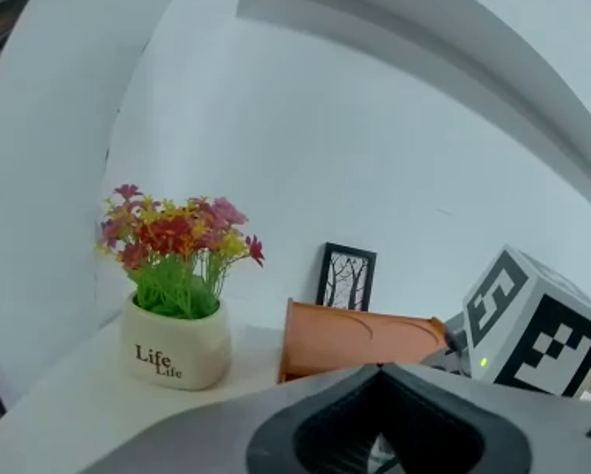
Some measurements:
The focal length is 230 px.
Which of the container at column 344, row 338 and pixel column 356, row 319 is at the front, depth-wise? The container at column 344, row 338 is closer.
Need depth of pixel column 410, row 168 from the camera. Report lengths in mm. Roughly 465mm.
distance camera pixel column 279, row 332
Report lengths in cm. Close to 38.4cm.
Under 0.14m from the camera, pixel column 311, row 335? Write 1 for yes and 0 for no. 0
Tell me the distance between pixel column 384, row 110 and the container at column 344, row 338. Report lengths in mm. Looks like 461mm.
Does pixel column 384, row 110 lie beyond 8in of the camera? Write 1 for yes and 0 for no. 1
